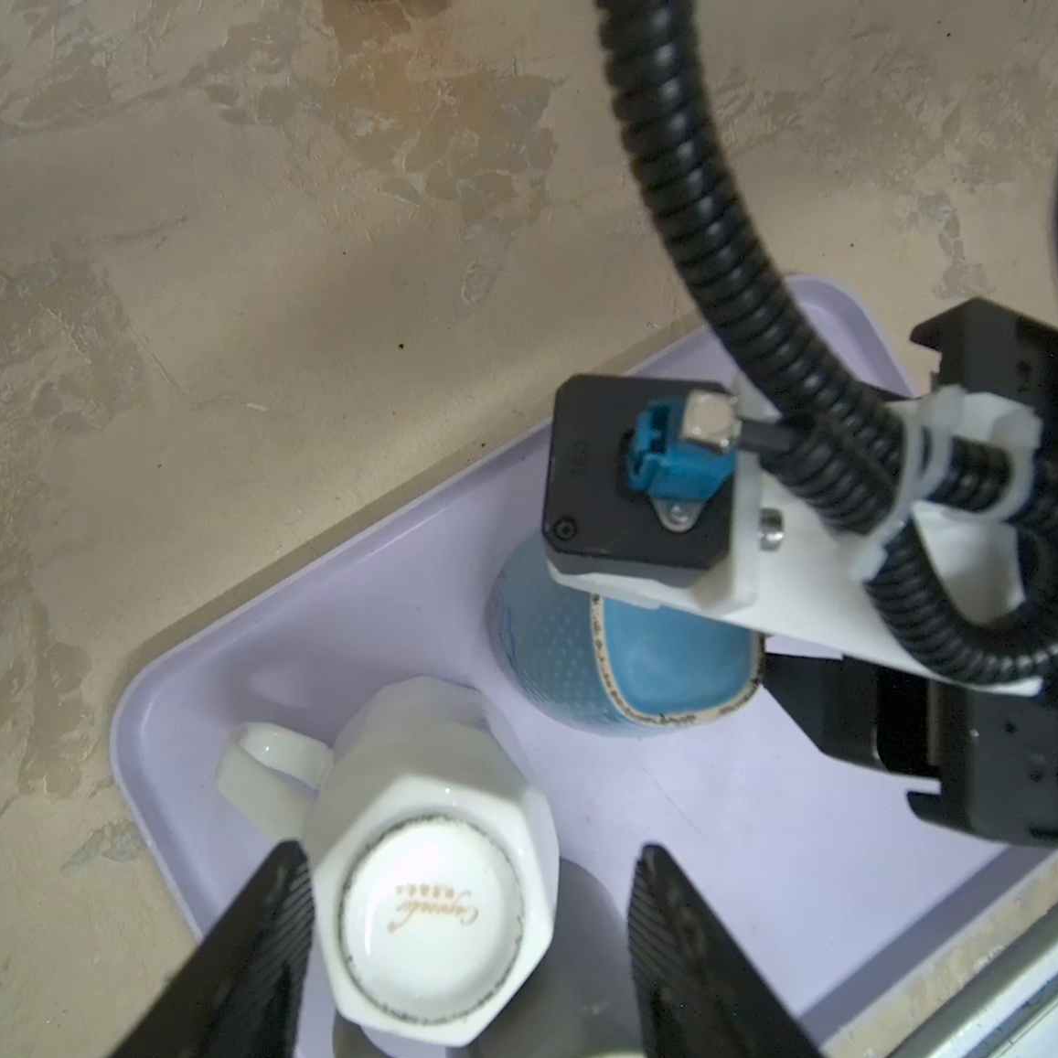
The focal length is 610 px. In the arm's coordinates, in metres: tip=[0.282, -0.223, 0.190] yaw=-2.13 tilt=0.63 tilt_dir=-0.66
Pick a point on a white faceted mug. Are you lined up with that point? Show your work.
White faceted mug: pixel (431, 912)
Spot straight below the gripper: (464, 790)
Offset right in the picture: about -0.008 m
Offset up in the picture: about -0.026 m
Picture right, in the arm's axes = (cos(yaw), sin(yaw)) = (cos(-2.13), sin(-2.13)) = (-0.531, -0.848)
Picture up, in the arm's axes = (-sin(yaw), cos(yaw)) = (0.848, -0.531)
Move = offset right * picture right + offset up * picture up = -0.008 * (-0.531, -0.848) + (-0.026) * (0.848, -0.531) = (-0.018, 0.021) m
New position = tip + move = (0.282, -0.223) + (-0.018, 0.021) = (0.264, -0.202) m
Distance to move = sqrt((-0.018)^2 + 0.021^2) = 0.028 m
Lined up (within 0.02 m)? 0.028 >= 0.02, so no
